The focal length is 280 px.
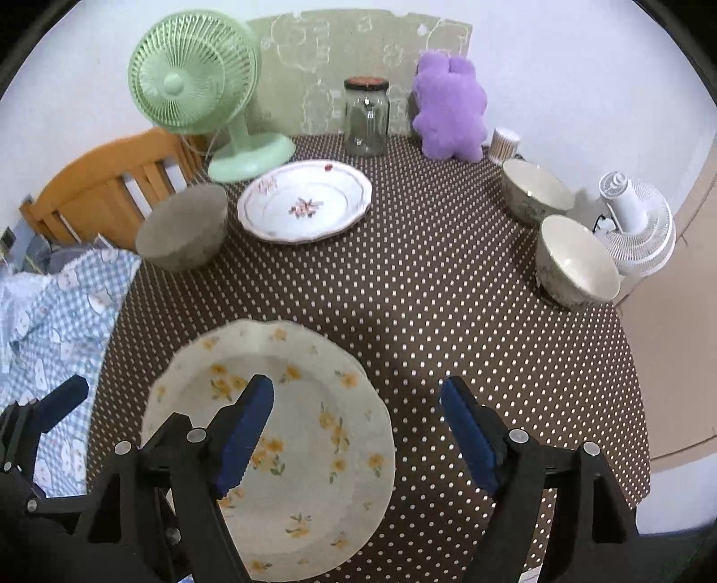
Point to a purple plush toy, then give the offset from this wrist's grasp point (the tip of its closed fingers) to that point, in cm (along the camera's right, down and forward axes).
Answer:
(451, 108), offset (15.9, -37.5, 23.2)

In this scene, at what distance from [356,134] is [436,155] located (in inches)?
5.83

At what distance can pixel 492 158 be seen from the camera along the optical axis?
0.450 metres

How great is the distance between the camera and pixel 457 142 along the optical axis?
1.311 feet

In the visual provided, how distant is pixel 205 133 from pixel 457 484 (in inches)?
28.77

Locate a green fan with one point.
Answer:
[197,81]

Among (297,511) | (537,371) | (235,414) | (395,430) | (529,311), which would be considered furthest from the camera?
(529,311)

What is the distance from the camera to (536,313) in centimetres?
27.3

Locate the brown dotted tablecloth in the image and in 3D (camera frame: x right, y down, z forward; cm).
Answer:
[426, 314], at (7.0, 0.7, 27.2)

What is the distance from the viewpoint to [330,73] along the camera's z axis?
38.4 centimetres

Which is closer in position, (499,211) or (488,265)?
(488,265)

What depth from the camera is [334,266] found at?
30.6cm

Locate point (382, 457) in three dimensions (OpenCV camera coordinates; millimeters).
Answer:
(17, 100, 165)

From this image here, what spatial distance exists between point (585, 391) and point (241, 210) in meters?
0.464

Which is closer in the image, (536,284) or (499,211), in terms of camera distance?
(536,284)

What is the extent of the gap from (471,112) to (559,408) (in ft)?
1.531

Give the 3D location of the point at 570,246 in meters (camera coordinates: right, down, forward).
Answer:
(0.274, -0.078, 0.271)

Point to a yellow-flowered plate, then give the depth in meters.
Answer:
[314,449], 0.187 meters

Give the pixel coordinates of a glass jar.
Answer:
(366,117)

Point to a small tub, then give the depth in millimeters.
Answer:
(504, 144), 406 millimeters

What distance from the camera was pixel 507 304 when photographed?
0.279 metres

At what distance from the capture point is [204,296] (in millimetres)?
284

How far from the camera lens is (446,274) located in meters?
0.300
